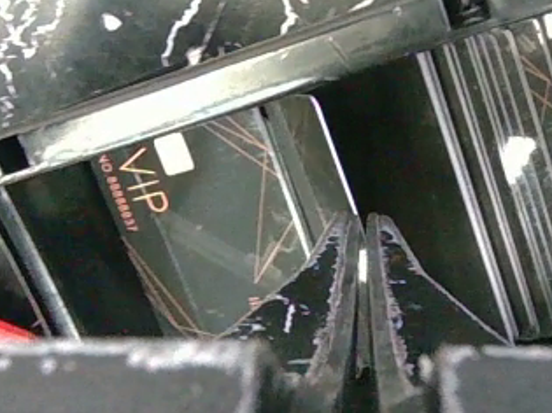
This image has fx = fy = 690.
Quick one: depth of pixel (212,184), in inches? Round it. roughly 8 in
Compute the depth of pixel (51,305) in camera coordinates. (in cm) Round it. roughly 20 cm
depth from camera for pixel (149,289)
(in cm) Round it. roughly 22 cm
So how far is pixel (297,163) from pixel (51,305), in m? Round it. roughly 0.08 m
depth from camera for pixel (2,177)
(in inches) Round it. roughly 7 in
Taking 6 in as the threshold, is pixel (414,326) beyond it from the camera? no
